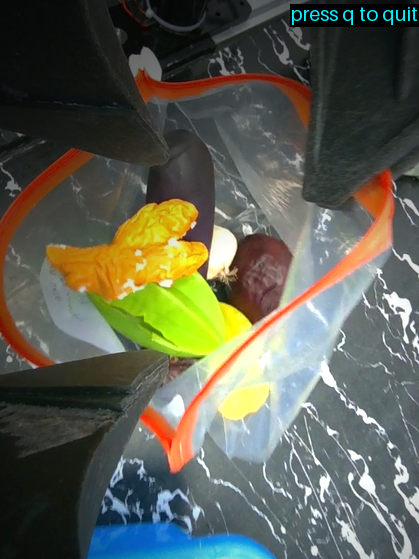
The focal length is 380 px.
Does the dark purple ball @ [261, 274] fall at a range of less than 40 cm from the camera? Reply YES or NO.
YES.
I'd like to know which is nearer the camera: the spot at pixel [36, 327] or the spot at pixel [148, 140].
spot at pixel [148, 140]
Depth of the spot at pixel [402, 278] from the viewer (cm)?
43.3
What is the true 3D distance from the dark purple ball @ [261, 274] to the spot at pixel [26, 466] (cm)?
26.3
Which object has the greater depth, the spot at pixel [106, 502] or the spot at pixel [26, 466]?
spot at pixel [106, 502]
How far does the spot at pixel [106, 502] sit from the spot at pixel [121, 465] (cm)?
2.8
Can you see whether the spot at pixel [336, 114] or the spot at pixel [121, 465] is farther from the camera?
spot at pixel [121, 465]
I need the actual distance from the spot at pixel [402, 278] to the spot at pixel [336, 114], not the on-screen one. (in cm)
38.1
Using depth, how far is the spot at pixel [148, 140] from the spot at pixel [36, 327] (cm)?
23.8
